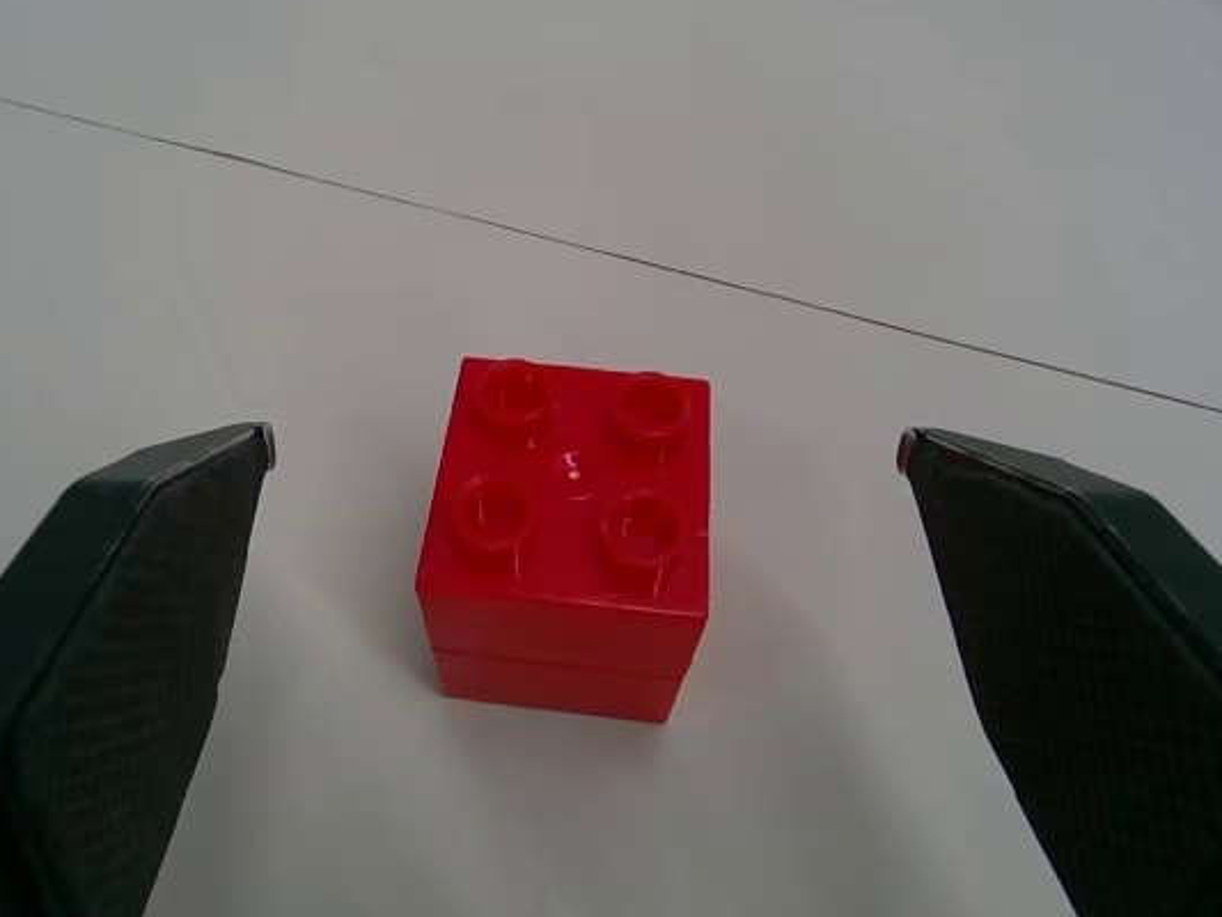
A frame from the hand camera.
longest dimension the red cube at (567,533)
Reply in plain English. About 4.5 centimetres.
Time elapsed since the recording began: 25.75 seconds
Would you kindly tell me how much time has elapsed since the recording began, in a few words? 25.75 seconds
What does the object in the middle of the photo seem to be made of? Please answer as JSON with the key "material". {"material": "plastic"}
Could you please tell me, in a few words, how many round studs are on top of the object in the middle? Four studs
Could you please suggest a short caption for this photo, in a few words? Red toy brick between gripper fingers
